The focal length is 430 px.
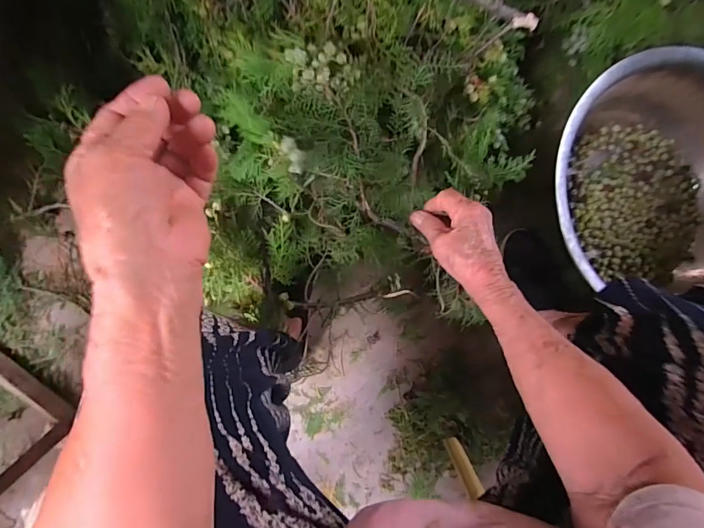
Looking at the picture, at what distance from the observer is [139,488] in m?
0.230

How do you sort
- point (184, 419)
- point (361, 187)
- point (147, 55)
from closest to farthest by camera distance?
point (184, 419)
point (361, 187)
point (147, 55)

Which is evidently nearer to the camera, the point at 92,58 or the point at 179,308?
the point at 179,308

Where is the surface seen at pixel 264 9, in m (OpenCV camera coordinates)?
(-0.109, -0.322, 0.559)

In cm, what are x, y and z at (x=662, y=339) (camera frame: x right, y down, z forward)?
(27.5, 6.7, 36.4)

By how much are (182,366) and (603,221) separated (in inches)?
30.69

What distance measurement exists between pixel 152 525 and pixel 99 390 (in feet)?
0.243

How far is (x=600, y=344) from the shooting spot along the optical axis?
43.7cm

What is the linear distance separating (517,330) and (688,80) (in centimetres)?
63.8

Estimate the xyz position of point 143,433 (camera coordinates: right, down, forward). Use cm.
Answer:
(-10.8, 8.8, 23.4)

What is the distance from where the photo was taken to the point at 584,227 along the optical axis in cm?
77.4

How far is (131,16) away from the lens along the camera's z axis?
2.117ft

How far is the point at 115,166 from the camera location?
0.797 feet

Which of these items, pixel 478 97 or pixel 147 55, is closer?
pixel 478 97

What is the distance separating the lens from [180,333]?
0.823ft

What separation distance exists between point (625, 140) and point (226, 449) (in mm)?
854

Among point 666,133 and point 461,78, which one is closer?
point 461,78

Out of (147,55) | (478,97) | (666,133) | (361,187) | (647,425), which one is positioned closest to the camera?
(647,425)

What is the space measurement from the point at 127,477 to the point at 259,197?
406 mm

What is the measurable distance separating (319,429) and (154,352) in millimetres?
548

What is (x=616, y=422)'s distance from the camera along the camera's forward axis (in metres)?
0.297

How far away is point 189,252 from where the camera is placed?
25.7 centimetres

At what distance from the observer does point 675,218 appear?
780mm
